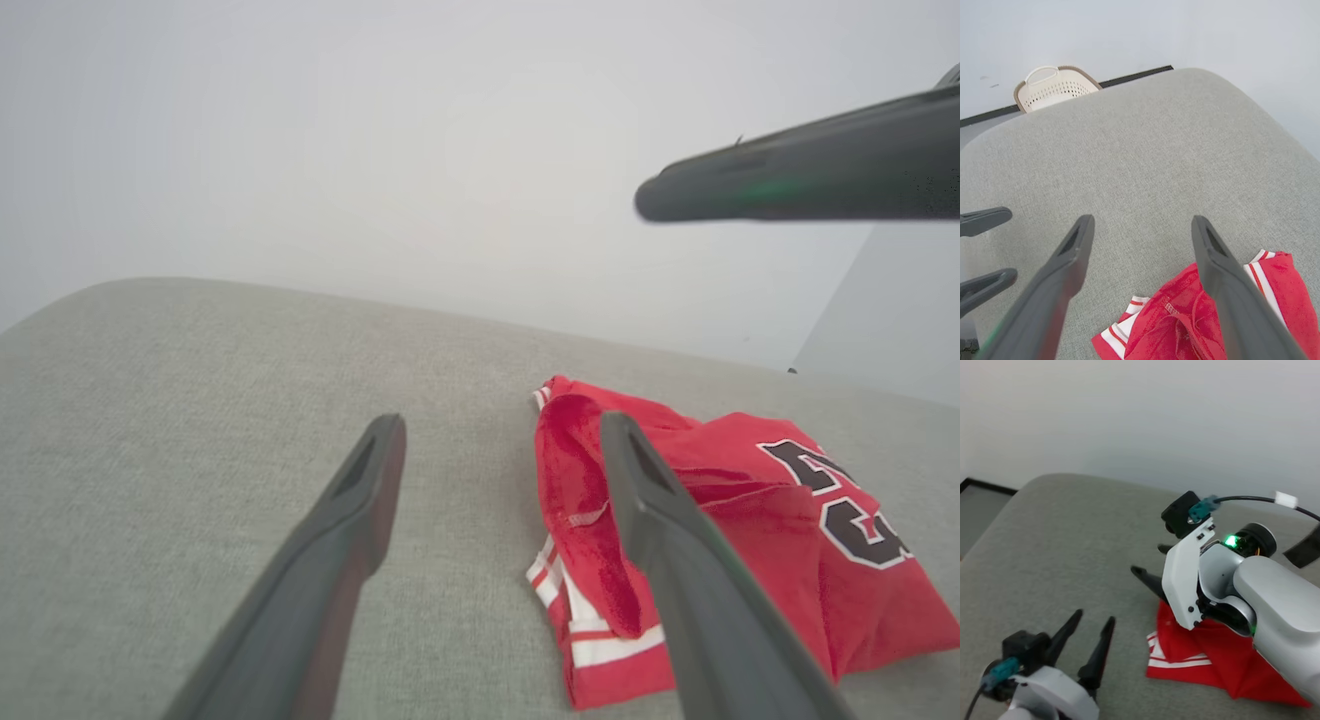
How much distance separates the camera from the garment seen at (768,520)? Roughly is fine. About 24 centimetres from the camera.
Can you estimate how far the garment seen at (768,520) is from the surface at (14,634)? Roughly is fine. The distance is about 33 centimetres.
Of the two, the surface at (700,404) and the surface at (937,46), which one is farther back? The surface at (937,46), it's more distant.
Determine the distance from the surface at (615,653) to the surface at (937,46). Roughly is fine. Best guess: 80 centimetres.
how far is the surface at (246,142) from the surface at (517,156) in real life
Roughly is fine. That's roughly 35 centimetres.
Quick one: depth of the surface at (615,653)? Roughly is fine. Approximately 21 centimetres.
